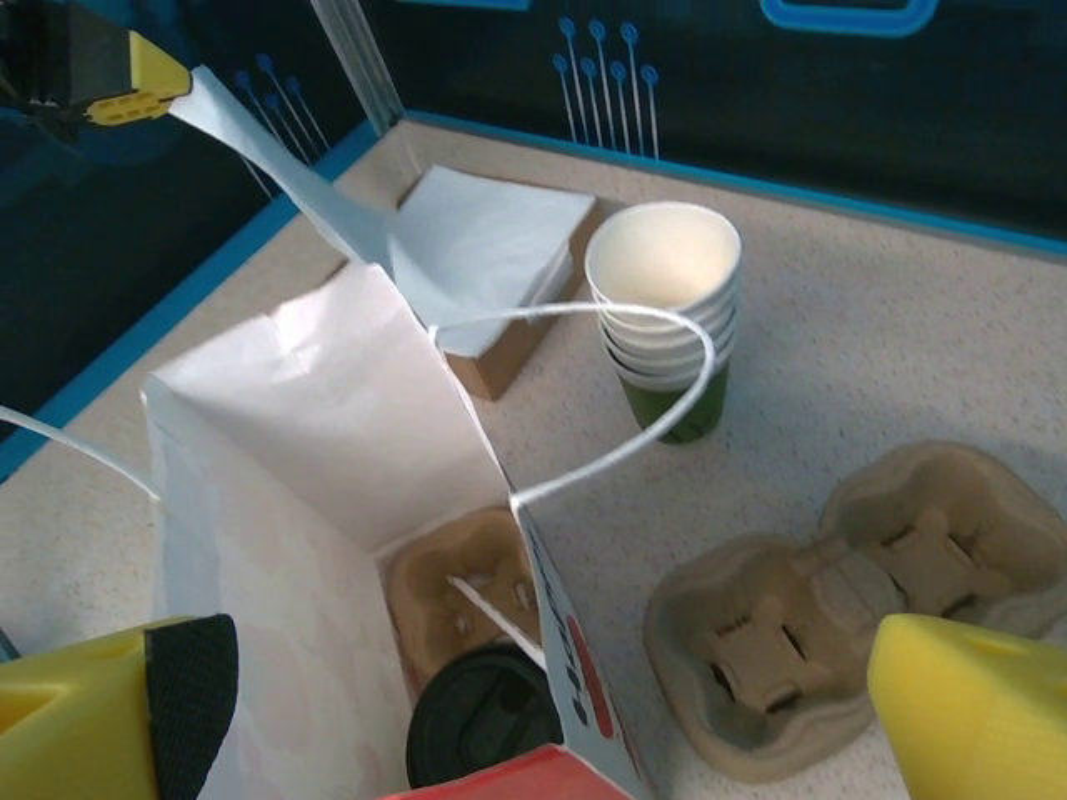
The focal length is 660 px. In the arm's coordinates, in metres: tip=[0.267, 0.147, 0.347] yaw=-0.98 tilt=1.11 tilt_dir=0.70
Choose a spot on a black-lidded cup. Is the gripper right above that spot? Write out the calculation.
Black-lidded cup: pixel (484, 720)
Spot straight below the gripper: below the picture
Gap right in the picture: about -0.078 m
Gap up in the picture: about 0.035 m
Picture right, in the arm's axes = (cos(yaw), sin(yaw)) = (cos(-0.98), sin(-0.98)) = (0.557, -0.830)
Picture up, in the arm's axes = (-sin(yaw), cos(yaw)) = (0.830, 0.557)
Move = gap right * picture right + gap up * picture up = -0.078 * (0.557, -0.830) + 0.035 * (0.830, 0.557) = (-0.014, 0.084) m
Target = tip + move = (0.267, 0.147) + (-0.014, 0.084) = (0.253, 0.231) m
Distance to move = sqrt((-0.014)^2 + 0.084^2) = 0.085 m
Lined up (within 0.02 m)? 0.085 >= 0.02, so no
